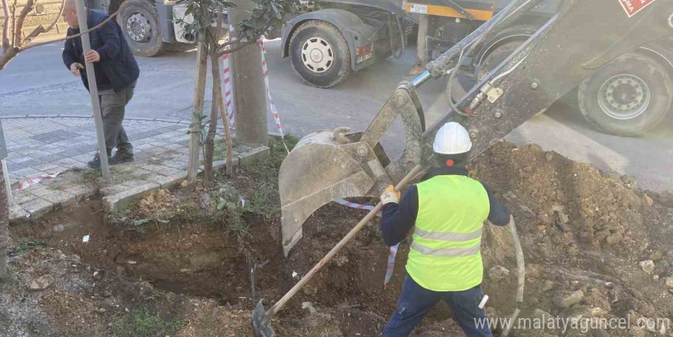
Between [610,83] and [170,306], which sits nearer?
[170,306]

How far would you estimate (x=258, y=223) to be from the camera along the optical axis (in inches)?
205

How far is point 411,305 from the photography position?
11.2 feet

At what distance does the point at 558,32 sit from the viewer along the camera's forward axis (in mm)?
3674

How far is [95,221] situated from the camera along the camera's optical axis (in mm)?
4991

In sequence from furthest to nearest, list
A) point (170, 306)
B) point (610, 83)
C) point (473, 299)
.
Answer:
point (610, 83) > point (170, 306) > point (473, 299)

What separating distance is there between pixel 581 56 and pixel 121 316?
142 inches

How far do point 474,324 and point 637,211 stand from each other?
9.55 feet

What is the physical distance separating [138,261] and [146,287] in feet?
2.48

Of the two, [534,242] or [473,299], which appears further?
[534,242]

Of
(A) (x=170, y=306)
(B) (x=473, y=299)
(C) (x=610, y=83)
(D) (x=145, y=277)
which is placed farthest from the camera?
(C) (x=610, y=83)

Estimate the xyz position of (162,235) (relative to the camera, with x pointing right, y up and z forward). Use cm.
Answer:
(-157, -60, 501)

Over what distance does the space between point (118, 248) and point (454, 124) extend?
126 inches

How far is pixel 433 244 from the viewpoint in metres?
3.23

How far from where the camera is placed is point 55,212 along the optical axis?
4894mm

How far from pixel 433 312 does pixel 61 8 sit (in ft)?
10.8

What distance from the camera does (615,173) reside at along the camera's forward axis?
21.1 feet

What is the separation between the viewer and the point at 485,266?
14.8 feet

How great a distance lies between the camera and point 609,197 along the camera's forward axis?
17.7 ft

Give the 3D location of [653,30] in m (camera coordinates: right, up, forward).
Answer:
(2.12, 0.92, 3.73)

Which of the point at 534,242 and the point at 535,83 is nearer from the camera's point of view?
the point at 535,83

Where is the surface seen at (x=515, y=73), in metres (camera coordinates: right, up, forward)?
(1.20, 0.64, 3.73)

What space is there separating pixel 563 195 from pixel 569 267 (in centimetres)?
116
